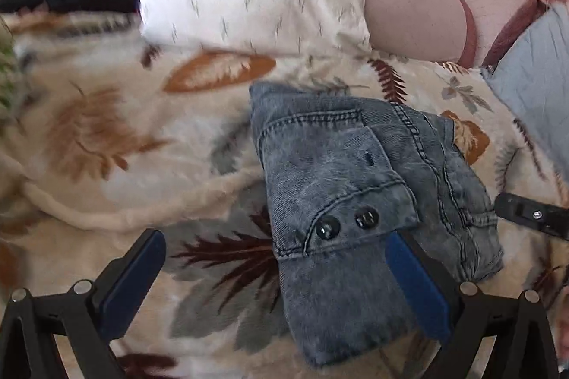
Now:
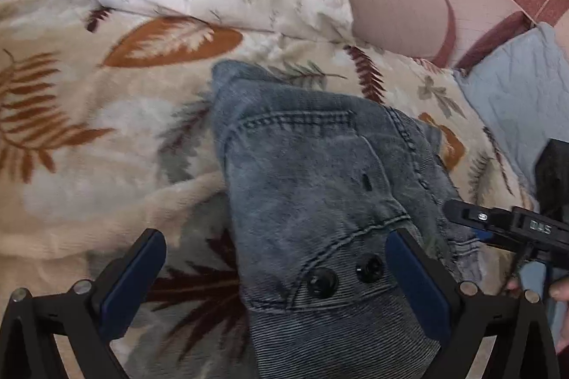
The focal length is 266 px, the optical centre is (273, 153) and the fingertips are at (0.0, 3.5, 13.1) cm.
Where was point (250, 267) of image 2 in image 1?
[277, 224]
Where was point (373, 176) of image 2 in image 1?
[374, 154]
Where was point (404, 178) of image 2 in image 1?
[406, 156]
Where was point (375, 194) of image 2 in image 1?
[376, 167]
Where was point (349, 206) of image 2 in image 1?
[352, 175]
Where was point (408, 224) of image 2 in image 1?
[402, 187]
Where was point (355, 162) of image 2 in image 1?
[360, 145]
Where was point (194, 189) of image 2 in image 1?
[240, 177]
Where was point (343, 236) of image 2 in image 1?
[345, 194]
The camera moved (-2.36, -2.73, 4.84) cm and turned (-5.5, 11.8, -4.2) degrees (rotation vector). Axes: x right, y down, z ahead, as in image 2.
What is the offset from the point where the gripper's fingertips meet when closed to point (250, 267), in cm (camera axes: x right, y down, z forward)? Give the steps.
In image 1: (277, 224)
Lens distortion: too large to triangulate
Estimated depth ≈ 12.1 cm
Right of the camera ≈ -1.2 cm
Down from the camera ≈ 5.6 cm
Offset = (right, down, depth) − fingertips = (-1.2, 5.6, 12.1) − (0.0, 3.5, 13.1) = (-1.2, 2.1, -1.0) cm
If I closed now, would that point be between the fingertips? maybe
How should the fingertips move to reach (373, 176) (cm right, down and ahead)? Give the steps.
In image 1: (374, 154)
Lens distortion: small
Corrected for the turn = (374, 154) rotated by (5.5, -11.8, 4.2) degrees = (316, 134)
Disparity in x = 316 − 373 = -57 px
Pixels from centre = 316 − 273 = 43 px
Depth = (focal length × move right − pixels from centre × move ahead) ÷ disparity = (266 × (-2.36) − 43 × 4.84) ÷ (-57) = (-627.76 − 208.12) ÷ (-57) = -835.88 ÷ (-57) = 14.7 cm
Right of the camera ≈ 5.8 cm
Down from the camera ≈ 1.3 cm
Offset = (right, down, depth) − fingertips = (5.8, 1.3, 14.7) − (0.0, 3.5, 13.1) = (5.8, -2.2, 1.6) cm
If I closed now, would that point be between the fingertips? no
